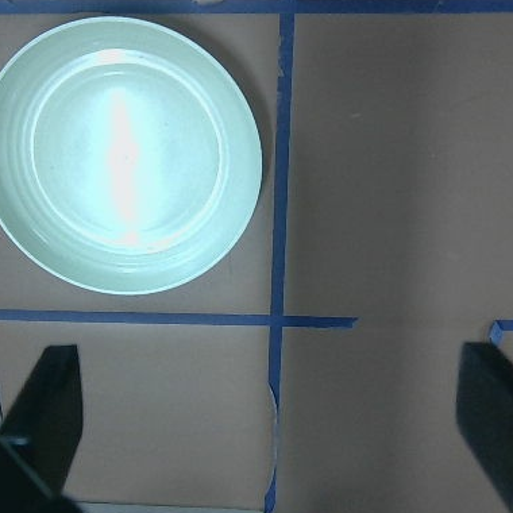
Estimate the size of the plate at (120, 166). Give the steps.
Physical size ≈ 19.6 cm
Opposite edges: (16, 53), (221, 257)
Size in the image = √((221 - 16)² + (257 - 53)²) = 289 px
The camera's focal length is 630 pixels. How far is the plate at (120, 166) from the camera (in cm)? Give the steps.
Distance = focal length × physical size / size in the image = 630 × 19.6 / 289 = 42.7 cm
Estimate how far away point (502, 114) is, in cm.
43.5
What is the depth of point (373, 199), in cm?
45.9
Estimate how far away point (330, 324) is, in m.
0.494
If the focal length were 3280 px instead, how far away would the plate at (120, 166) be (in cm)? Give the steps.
Distance = focal length × physical size / size in the image = 3280 × 19.6 / 289 = 222.4 cm
